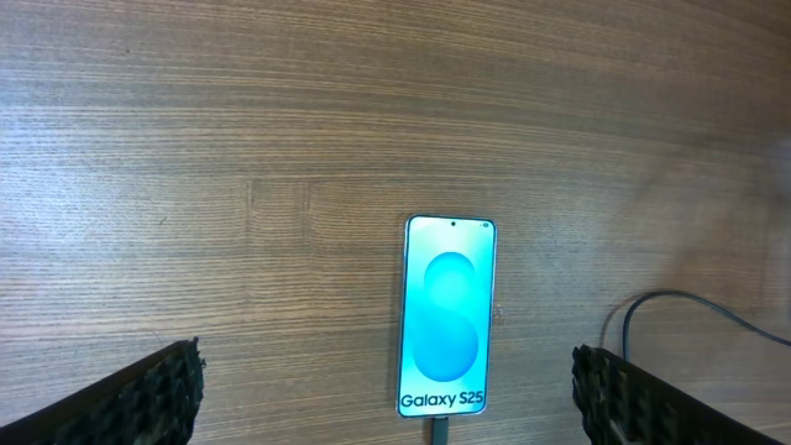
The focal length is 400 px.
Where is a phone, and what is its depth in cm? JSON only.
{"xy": [451, 242], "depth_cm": 29.4}
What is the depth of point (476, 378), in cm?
29.7
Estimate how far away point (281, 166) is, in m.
0.270
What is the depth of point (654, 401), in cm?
7.1
